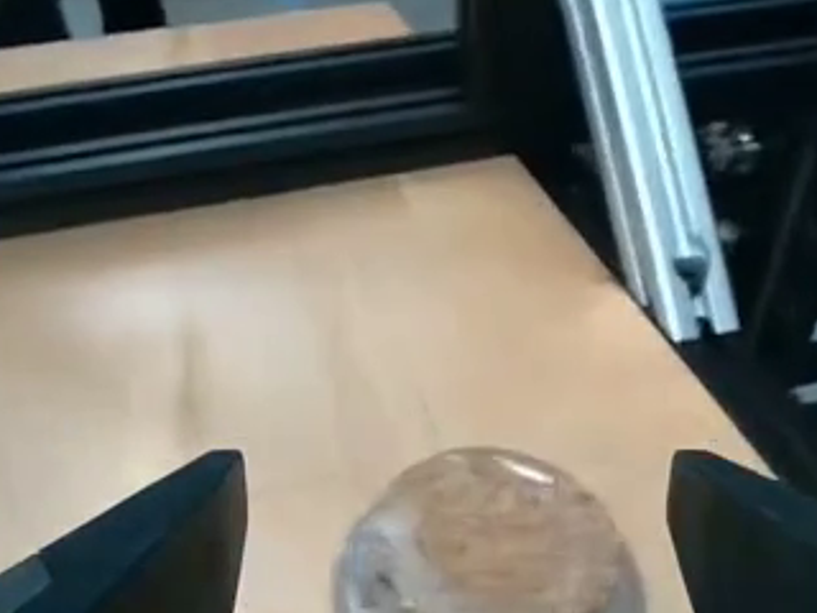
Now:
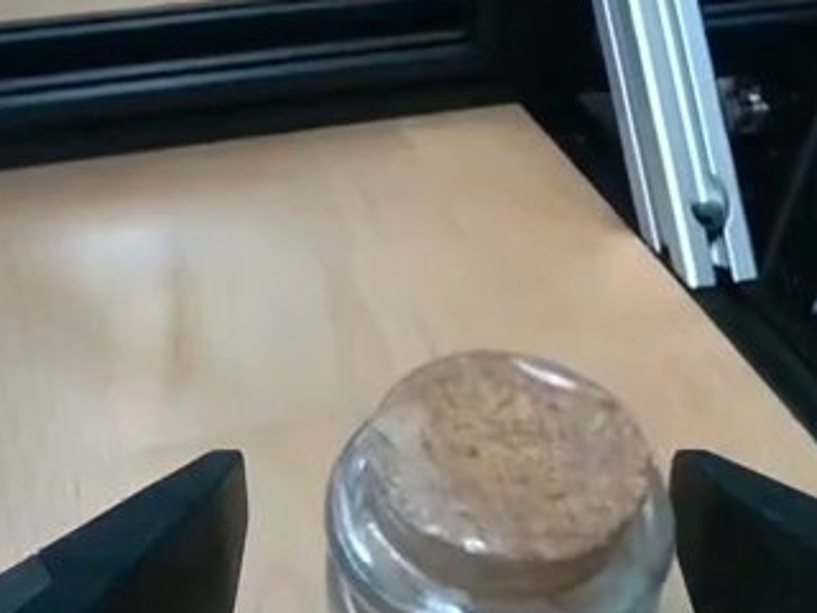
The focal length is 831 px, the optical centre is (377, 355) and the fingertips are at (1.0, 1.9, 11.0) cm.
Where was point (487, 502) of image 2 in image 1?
[475, 596]
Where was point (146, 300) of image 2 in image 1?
[157, 360]
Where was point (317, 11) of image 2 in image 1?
[319, 70]
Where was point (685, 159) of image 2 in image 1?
[665, 211]
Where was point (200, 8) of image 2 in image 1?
[209, 70]
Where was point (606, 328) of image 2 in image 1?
[592, 384]
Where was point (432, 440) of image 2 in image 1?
[425, 538]
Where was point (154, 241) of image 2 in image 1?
[164, 301]
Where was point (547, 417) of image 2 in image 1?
[528, 512]
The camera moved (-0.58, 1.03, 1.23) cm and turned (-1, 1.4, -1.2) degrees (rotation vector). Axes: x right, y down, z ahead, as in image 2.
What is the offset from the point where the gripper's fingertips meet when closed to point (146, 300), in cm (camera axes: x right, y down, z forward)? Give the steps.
In image 1: (157, 360)
Lens distortion: small
With the camera's turn undone = (157, 360) rotated by (1, -1.4, 1.2) degrees = (135, 341)
Parallax in y = 341 - 300 = 41 px
Pixels from centre = 341 - 355 = -14 px
Depth = (focal length * move down - pixels from centre * move ahead) / parallax = (831 * 1.03 - (-14) * 1.23) / 41 = (855.93 - (-17.22)) / 41 = 873.15 / 41 = 21.3 cm
Right of the camera = (x - centre x) * depth / focal length = (146 - 377) * 21.3 / 831 = -5.9 cm
Down from the camera = (y - centre y) * depth / focal length = (300 - 355) * 21.3 / 831 = -1.4 cm
Offset = (right, down, depth) - fingertips = (-5.9, -1.4, 21.3) - (1.0, 1.9, 11.0) = (-6.9, -3.3, 10.3) cm
Between the fingers? no
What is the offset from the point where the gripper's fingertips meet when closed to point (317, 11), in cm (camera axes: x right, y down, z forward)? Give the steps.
In image 1: (319, 70)
Lens distortion: small
With the camera's turn undone = (319, 70) rotated by (1, -1.4, 1.2) degrees = (304, 52)
Parallax in y = 52 - 11 = 41 px
Pixels from centre = 52 - 355 = -303 px
Depth = (focal length * move down - pixels from centre * move ahead) / parallax = (831 * 1.03 - (-303) * 1.23) / 41 = (855.93 - (-372.69)) / 41 = 1228.62 / 41 = 30.0 cm
Right of the camera = (x - centre x) * depth / focal length = (317 - 377) * 30.0 / 831 = -2.2 cm
Down from the camera = (y - centre y) * depth / focal length = (11 - 355) * 30.0 / 831 = -12.4 cm
Offset = (right, down, depth) - fingertips = (-2.2, -12.4, 30.0) - (1.0, 1.9, 11.0) = (-3.2, -14.3, 19.0) cm
Between the fingers? no
